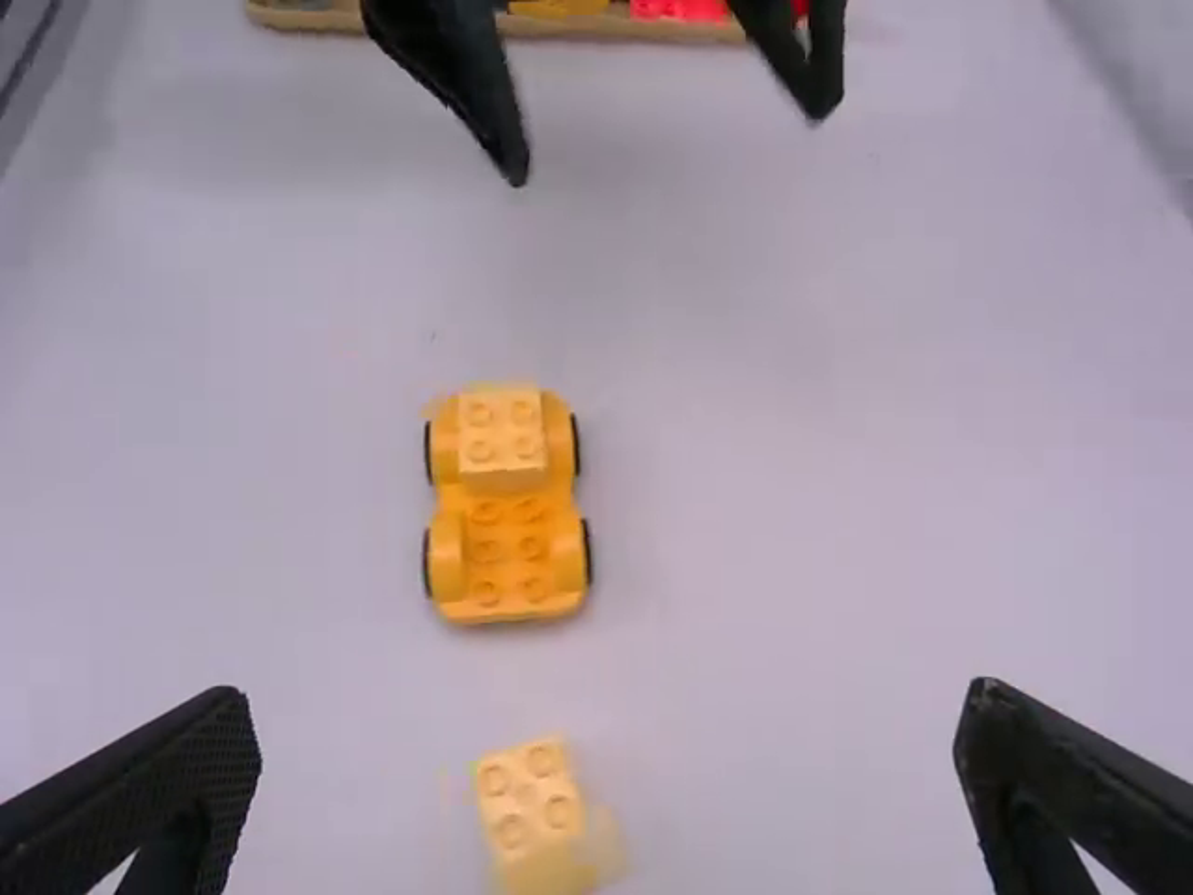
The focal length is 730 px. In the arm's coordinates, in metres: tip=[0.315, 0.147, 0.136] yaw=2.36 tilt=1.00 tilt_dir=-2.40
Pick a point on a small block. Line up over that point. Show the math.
Small block: pixel (532, 804)
Spot straight below the gripper: (573, 823)
Error right in the image ≈ -0.013 m
Error up in the image ≈ 0.005 m
Image right, in the arm's axes = (cos(yaw), sin(yaw)) = (cos(2.36), sin(2.36)) = (-0.710, 0.704)
Image up, in the arm's axes = (-sin(yaw), cos(yaw)) = (-0.704, -0.710)
Move = error right × image right + error up × image up = -0.013 × (-0.710, 0.704) + 0.005 × (-0.704, -0.710) = (0.006, -0.013) m
New position = tip + move = (0.315, 0.147) + (0.006, -0.013) = (0.321, 0.134) m
Length of the move = √(0.006² + (-0.013)²) = 0.014 m
Already lined up (within 0.02 m)? 0.014 < 0.02, so yes
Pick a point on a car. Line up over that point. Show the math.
Car: pixel (507, 562)
Spot straight below the gripper: (573, 823)
Error right in the image ≈ -0.025 m
Error up in the image ≈ 0.086 m
Image right, in the arm's axes = (cos(yaw), sin(yaw)) = (cos(2.36), sin(2.36)) = (-0.710, 0.704)
Image up, in the arm's axes = (-sin(yaw), cos(yaw)) = (-0.704, -0.710)
Move = error right × image right + error up × image up = -0.025 × (-0.710, 0.704) + 0.086 × (-0.704, -0.710) = (-0.043, -0.079) m
New position = tip + move = (0.315, 0.147) + (-0.043, -0.079) = (0.272, 0.068) m
Length of the move = √((-0.043)² + (-0.079)²) = 0.090 m
Already lined up (within 0.02 m)? 0.090 ≥ 0.02, so no
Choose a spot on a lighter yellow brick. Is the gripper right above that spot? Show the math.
Lighter yellow brick: pixel (500, 439)
Spot straight below the gripper: (573, 823)
Error right in the image ≈ -0.029 m
Error up in the image ≈ 0.126 m
Image right, in the arm's axes = (cos(yaw), sin(yaw)) = (cos(2.36), sin(2.36)) = (-0.710, 0.704)
Image up, in the arm's axes = (-sin(yaw), cos(yaw)) = (-0.704, -0.710)
Move = error right × image right + error up × image up = -0.029 × (-0.710, 0.704) + 0.126 × (-0.704, -0.710) = (-0.068, -0.110) m
New position = tip + move = (0.315, 0.147) + (-0.068, -0.110) = (0.247, 0.037) m
Length of the move = √((-0.068)² + (-0.110)²) = 0.129 m
Lined up (within 0.02 m)? 0.129 ≥ 0.02, so no
